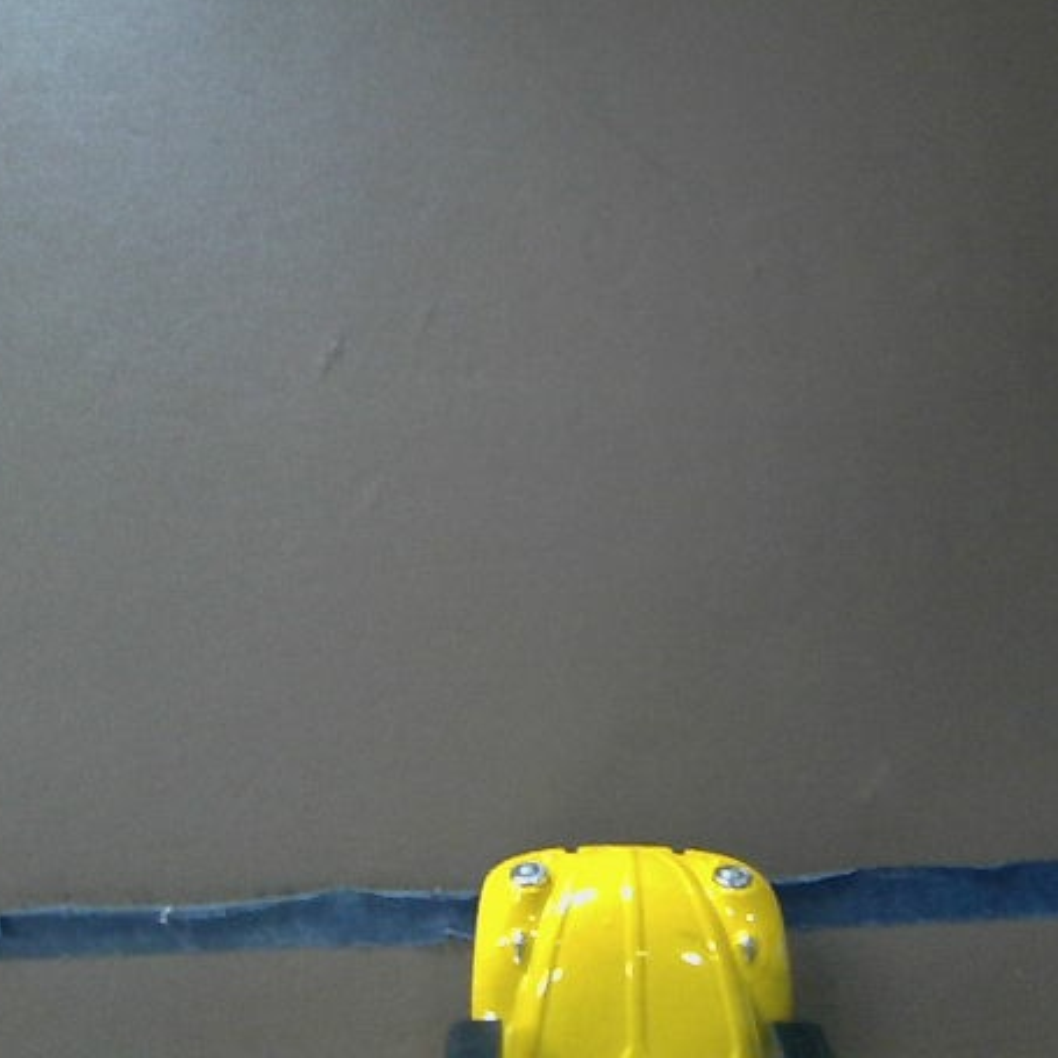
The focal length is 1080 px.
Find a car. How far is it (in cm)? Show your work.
Location: (615, 952)
Edge pixels: (475, 951), (787, 951)
Apparent span = 787 - 475 = 312 px
Actual span ~ 4.3 cm
Depth = focal length * actual span / apparent span = 1080 * 4.3 / 312 = 14.9 cm
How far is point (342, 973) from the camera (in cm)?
17.7
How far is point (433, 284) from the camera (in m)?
0.226
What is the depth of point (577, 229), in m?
0.234
